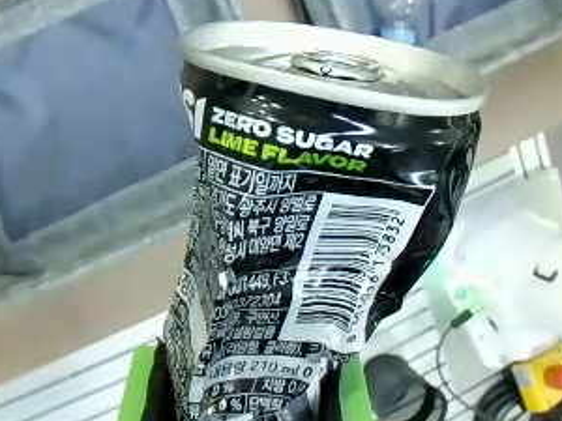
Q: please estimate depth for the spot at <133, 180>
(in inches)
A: Roughly 23.0in from the viewpoint.
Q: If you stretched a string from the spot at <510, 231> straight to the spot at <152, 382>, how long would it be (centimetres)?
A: Looks like 74.8cm.
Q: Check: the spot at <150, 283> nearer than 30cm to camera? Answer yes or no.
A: No
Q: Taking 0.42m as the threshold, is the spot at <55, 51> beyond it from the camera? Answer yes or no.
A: Yes
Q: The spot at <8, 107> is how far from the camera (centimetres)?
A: I'd estimate 53.8cm.
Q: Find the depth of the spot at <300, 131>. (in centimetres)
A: Its depth is about 10.1cm.
